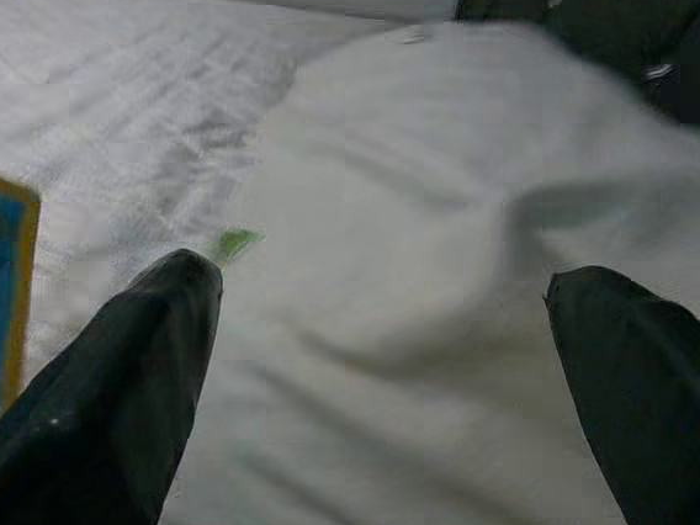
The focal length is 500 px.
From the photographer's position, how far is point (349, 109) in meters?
0.30

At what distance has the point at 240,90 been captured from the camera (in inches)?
28.94

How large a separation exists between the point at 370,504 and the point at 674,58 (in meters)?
0.41

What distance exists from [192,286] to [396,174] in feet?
0.51

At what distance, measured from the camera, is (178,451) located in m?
0.08

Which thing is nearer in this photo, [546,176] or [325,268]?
[546,176]

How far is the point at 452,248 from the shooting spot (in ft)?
0.55

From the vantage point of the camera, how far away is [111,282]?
36.7cm

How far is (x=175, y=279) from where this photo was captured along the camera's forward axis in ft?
0.27

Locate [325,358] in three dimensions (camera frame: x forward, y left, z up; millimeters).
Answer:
(178, 8, -34)

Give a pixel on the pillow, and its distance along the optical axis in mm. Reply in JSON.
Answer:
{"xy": [443, 236], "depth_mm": 174}

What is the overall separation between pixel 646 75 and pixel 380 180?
325 mm

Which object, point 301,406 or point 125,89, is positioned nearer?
point 301,406

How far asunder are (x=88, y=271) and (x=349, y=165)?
237 mm

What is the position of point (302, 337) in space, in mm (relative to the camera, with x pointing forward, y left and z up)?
(185, 17, -28)

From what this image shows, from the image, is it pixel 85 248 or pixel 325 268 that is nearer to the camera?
pixel 325 268

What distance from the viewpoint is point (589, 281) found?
0.09 meters

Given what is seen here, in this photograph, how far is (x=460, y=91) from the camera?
0.28 metres
